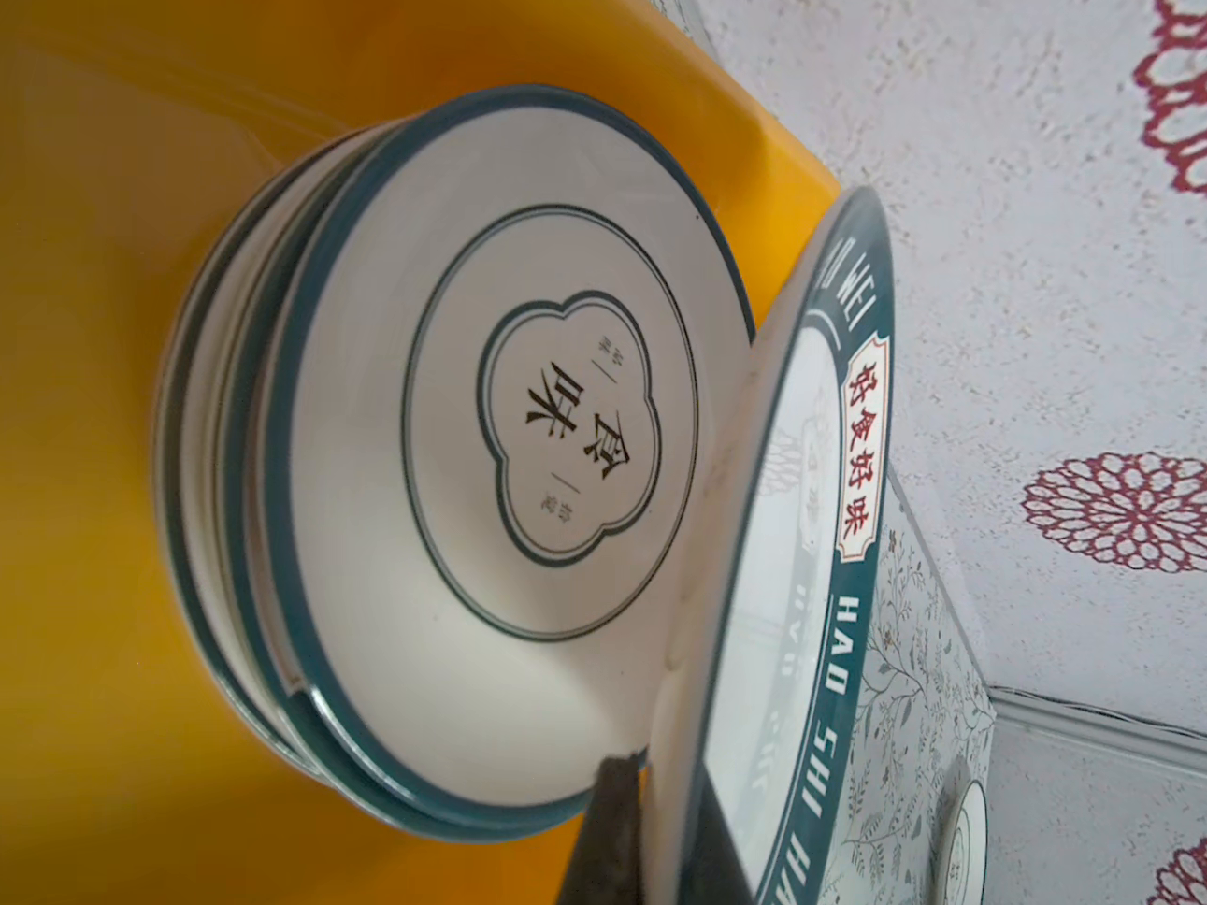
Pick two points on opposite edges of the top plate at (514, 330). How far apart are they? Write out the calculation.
Real span ~ 16.0 cm
Edge pixels: (394, 789), (577, 95)
Span in the image = sqrt((577 - 394)**2 + (789 - 95)**2) = 718 px
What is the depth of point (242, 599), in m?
0.114
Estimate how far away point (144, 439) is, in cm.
14.1
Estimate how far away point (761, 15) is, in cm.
32.6
